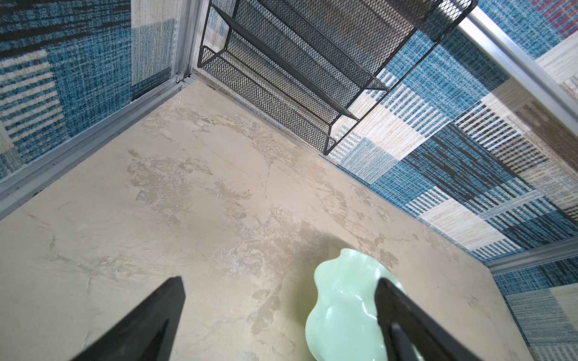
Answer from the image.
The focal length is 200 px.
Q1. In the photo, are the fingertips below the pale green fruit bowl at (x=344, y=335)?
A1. No.

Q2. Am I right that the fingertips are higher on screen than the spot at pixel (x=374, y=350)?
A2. Yes.

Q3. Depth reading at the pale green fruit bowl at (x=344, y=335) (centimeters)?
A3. That's 32.2 centimeters.

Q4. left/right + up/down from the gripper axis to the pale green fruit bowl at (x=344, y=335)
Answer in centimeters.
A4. Go 10.7 centimeters to the right and 27.0 centimeters down.

